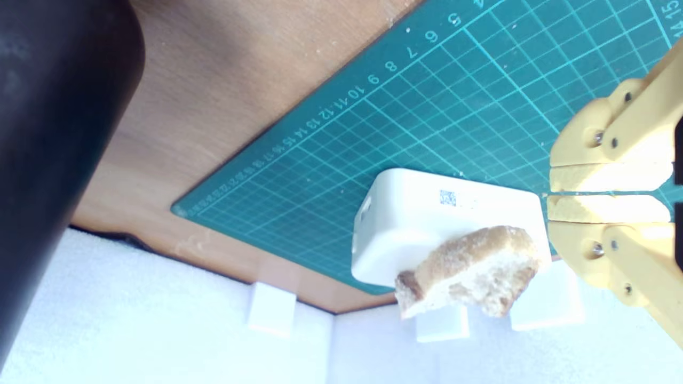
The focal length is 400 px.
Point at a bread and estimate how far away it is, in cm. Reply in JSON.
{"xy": [492, 276], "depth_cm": 26.7}
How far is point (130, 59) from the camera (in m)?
0.179
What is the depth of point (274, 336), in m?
0.582
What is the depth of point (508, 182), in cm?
30.2
